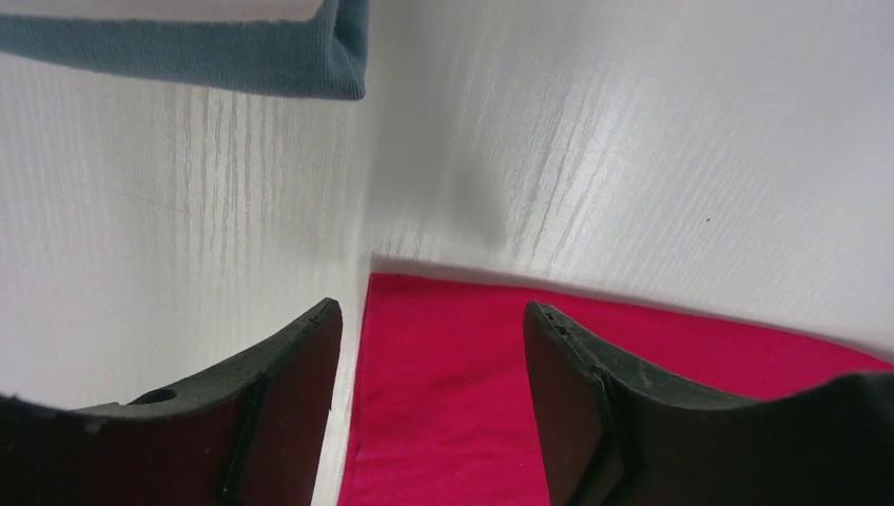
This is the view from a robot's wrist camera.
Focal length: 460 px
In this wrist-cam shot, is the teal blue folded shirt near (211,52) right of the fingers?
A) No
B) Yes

A

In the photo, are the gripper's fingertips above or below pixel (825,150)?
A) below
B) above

A

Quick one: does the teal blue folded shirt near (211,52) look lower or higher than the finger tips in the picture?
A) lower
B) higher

B

